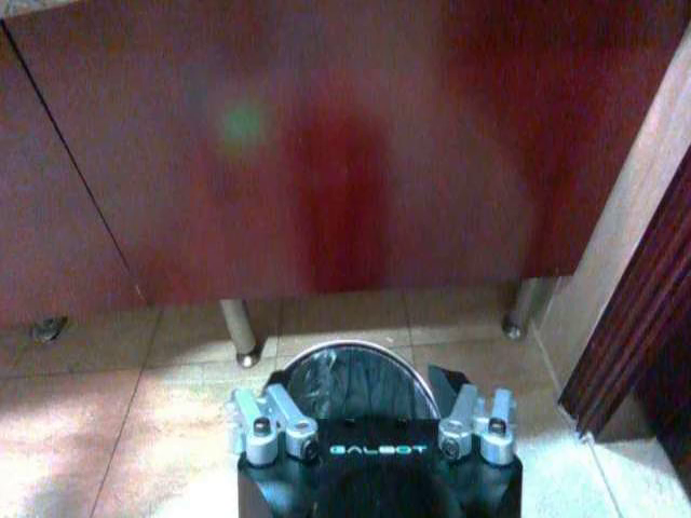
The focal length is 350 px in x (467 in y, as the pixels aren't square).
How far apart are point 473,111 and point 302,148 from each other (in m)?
0.226

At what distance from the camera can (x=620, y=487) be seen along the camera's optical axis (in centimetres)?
61.7

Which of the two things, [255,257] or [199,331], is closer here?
[255,257]

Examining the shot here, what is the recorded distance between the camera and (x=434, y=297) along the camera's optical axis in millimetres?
863

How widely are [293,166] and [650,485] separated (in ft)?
2.430

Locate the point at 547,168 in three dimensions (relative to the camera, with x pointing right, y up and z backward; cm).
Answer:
(28.7, 10.6, -50.5)

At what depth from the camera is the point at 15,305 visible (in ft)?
1.964

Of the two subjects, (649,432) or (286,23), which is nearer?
(286,23)

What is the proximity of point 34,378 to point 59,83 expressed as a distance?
2.115 ft

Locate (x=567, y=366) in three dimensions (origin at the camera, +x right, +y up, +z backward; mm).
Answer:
(419, -144, -673)

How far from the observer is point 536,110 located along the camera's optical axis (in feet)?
1.499

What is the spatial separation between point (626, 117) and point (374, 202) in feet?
1.152

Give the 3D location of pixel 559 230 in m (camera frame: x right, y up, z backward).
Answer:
(0.343, 0.045, -0.570)

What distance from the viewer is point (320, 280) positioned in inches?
23.66

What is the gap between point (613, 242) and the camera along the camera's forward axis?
544 millimetres

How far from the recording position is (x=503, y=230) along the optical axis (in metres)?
0.564

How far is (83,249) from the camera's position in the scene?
53.9cm

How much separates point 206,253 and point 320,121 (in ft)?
0.817

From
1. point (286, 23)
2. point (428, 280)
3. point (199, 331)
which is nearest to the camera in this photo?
point (286, 23)

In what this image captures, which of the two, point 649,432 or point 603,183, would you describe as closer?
point 603,183

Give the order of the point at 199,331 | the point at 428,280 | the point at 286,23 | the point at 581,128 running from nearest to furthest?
1. the point at 286,23
2. the point at 581,128
3. the point at 428,280
4. the point at 199,331

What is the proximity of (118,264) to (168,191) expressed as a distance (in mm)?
155

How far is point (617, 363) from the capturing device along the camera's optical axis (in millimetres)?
567
